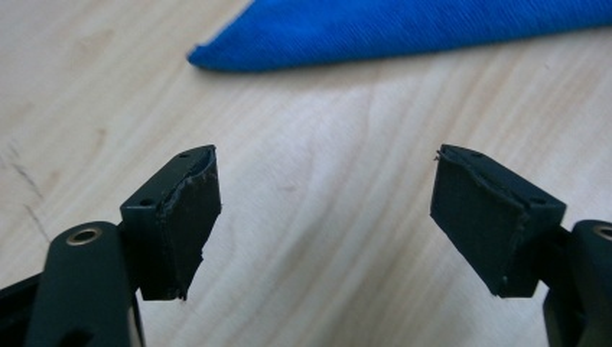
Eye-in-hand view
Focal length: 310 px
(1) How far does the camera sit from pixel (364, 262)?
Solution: 4.9in.
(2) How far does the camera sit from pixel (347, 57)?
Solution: 6.3in.
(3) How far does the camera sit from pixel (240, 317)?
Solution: 4.9in.
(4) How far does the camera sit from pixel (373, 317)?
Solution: 4.6in.
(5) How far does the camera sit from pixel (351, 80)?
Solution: 6.2in.
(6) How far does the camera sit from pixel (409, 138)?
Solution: 5.6in.
